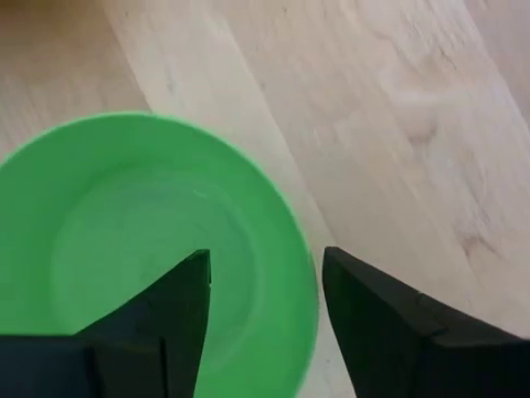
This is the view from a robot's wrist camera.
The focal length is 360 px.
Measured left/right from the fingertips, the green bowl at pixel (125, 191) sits 0.056 m to the left.
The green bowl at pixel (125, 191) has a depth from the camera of 0.155 m.
